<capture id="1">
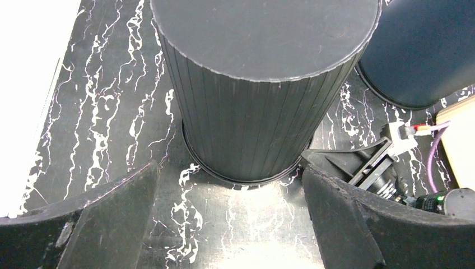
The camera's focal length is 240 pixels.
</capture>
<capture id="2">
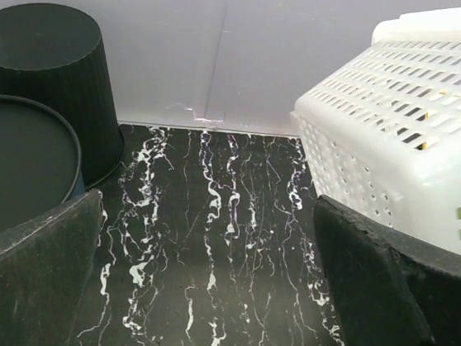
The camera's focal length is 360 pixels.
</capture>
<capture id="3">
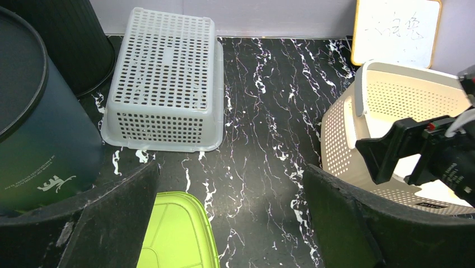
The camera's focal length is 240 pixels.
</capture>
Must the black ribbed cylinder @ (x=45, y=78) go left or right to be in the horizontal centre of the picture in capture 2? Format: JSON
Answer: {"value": "right"}
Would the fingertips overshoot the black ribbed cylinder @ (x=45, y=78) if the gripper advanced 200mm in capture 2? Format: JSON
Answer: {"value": false}
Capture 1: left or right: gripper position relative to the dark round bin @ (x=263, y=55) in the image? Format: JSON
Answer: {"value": "left"}
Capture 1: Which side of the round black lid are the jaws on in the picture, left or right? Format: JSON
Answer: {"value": "left"}
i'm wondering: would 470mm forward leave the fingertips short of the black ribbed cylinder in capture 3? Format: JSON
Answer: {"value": false}
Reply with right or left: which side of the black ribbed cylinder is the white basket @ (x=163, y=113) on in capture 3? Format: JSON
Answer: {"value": "right"}
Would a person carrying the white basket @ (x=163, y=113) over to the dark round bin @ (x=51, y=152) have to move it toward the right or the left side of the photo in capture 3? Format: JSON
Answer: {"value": "left"}
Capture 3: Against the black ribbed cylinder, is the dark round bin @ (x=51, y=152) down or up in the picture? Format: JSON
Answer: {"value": "down"}
